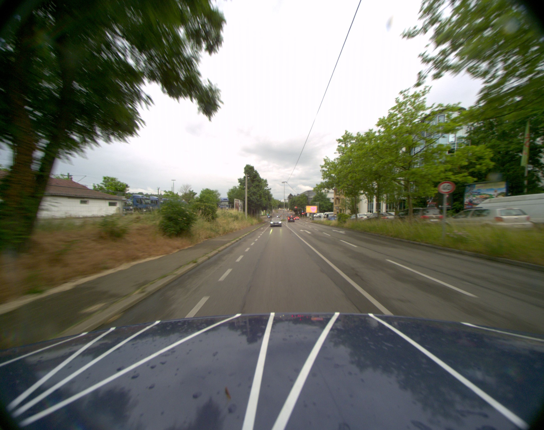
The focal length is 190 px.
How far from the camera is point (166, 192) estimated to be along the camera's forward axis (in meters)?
51.6

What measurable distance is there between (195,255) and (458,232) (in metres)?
12.1

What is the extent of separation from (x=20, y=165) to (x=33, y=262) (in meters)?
2.15

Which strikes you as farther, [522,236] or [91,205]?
[91,205]

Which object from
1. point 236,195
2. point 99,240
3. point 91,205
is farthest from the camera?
point 236,195

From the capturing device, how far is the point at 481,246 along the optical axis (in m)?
6.67

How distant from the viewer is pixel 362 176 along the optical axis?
14691 mm

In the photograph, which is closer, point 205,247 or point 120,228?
point 120,228

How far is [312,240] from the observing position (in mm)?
13366

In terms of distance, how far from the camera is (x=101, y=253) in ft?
19.4

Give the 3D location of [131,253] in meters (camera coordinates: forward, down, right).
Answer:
(6.66, 1.27, -4.94)

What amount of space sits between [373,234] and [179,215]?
1463cm

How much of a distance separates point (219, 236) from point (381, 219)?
13.9 metres

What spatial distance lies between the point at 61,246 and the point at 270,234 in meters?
13.8

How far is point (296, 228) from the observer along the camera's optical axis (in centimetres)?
2617

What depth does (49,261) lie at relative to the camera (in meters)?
4.61

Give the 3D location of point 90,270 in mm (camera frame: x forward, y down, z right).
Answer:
(4782, 1330, -4576)

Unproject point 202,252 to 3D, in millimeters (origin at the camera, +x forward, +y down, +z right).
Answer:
(8710, 1612, -3199)

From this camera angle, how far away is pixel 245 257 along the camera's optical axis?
796 centimetres

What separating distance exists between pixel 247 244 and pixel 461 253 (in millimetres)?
10151

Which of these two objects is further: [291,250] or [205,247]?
[205,247]

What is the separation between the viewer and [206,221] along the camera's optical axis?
1588 centimetres

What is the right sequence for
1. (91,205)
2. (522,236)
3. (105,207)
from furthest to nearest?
(105,207)
(91,205)
(522,236)
